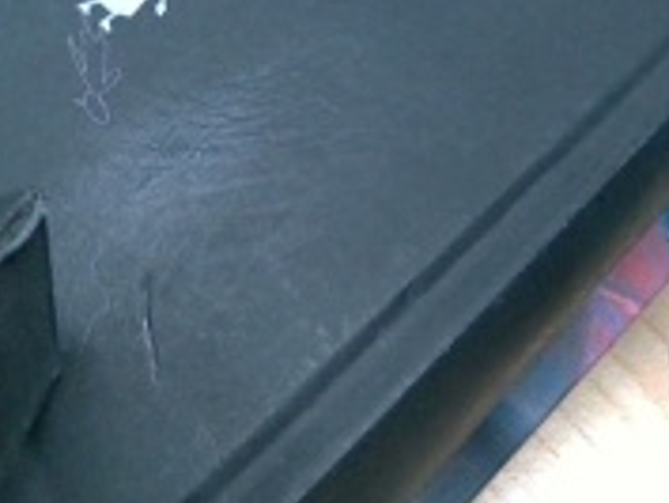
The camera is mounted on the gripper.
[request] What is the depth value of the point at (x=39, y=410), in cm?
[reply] ~8.9 cm
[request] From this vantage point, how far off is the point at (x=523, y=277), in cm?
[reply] ~11.3 cm
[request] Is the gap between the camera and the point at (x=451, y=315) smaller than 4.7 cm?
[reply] Nope
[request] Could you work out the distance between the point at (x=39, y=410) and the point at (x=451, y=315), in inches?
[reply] ~2.0 in
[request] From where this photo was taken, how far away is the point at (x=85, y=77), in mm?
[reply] ~118 mm
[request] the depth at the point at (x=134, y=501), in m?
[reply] ~0.083 m
